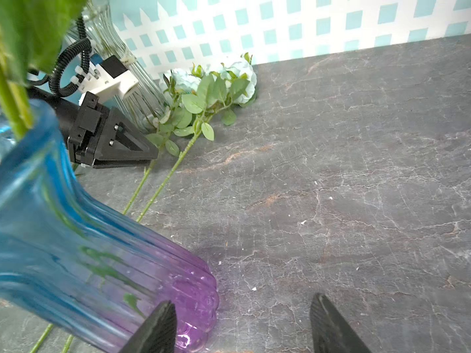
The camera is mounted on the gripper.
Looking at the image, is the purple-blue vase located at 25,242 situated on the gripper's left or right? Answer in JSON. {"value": "left"}
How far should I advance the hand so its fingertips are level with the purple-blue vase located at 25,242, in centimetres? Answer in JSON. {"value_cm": 1.2}
